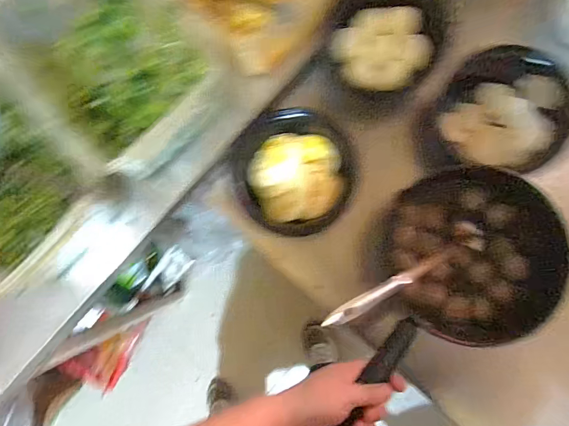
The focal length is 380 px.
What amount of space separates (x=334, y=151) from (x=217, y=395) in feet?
3.371

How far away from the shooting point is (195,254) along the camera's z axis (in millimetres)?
1225

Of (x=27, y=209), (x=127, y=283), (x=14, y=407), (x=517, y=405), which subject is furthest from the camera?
(x=127, y=283)

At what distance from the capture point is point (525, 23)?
23.36 inches

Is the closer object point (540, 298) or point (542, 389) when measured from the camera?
point (540, 298)

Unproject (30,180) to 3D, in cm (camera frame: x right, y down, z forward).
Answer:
(-36.1, -4.6, 52.3)

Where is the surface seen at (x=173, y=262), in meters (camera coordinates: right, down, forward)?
(-0.358, 0.158, 1.194)

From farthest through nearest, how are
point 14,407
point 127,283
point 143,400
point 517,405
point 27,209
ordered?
point 143,400
point 127,283
point 14,407
point 517,405
point 27,209

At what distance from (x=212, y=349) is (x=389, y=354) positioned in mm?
983

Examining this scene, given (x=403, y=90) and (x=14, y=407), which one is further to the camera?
(x=14, y=407)

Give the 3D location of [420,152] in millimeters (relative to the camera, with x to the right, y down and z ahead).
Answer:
(203, -91, 579)

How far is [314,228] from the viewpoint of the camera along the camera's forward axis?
0.570 metres

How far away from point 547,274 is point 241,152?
42.4 cm

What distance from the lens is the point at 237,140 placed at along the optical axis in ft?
1.861

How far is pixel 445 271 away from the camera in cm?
49.7

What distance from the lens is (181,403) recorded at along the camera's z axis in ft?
4.188

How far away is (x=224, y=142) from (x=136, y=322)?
0.682 m

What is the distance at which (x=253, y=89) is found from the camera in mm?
557

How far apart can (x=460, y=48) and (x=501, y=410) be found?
0.542m

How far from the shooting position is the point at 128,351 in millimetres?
1060

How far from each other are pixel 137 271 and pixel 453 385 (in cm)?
86.8

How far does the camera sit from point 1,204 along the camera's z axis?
519 mm

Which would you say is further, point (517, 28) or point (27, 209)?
point (517, 28)
